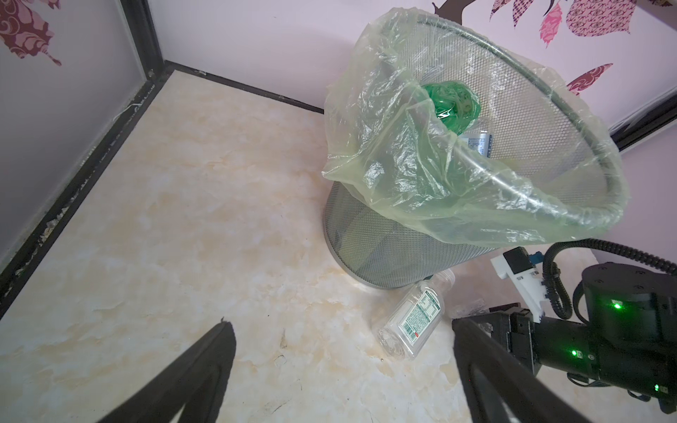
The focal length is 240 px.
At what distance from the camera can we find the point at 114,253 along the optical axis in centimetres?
29.8

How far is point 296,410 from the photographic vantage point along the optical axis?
0.28 metres

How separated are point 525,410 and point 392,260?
0.774 feet

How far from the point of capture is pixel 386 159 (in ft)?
0.57

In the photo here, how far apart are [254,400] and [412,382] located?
213mm

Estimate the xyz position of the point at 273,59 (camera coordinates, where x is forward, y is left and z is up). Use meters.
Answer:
(0.509, 0.148, 0.287)

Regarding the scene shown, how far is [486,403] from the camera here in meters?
0.08

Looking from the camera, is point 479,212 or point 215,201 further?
point 215,201

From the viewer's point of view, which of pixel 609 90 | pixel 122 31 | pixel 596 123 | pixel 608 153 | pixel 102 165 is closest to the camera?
pixel 608 153

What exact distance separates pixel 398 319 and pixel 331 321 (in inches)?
3.74

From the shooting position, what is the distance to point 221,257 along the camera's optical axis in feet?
1.11

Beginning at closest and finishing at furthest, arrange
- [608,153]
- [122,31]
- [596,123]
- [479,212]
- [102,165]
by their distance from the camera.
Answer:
[479,212] < [608,153] < [596,123] < [102,165] < [122,31]

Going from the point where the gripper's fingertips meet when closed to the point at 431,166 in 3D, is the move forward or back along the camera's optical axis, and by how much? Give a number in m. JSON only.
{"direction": "forward", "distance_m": 0.068}

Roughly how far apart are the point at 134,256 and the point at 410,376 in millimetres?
404

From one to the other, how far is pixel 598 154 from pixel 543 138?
5.9 centimetres

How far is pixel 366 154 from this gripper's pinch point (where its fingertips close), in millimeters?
124

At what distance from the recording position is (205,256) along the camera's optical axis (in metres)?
0.33

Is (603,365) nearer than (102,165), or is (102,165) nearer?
(603,365)

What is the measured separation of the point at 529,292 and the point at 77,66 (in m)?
0.72

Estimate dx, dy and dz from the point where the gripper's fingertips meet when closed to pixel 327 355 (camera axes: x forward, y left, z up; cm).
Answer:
(22.4, 1.9, -14.3)

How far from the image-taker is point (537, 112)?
11.99 inches

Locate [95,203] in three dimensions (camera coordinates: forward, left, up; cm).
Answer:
(31.9, 33.4, -0.3)

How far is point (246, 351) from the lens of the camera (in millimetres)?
292

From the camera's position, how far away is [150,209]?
0.34 metres

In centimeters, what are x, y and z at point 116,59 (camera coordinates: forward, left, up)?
(41.6, 40.0, 23.5)

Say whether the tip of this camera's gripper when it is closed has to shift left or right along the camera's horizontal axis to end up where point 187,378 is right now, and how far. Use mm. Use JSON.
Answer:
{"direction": "left", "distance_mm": 44}

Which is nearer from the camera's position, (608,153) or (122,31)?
(608,153)
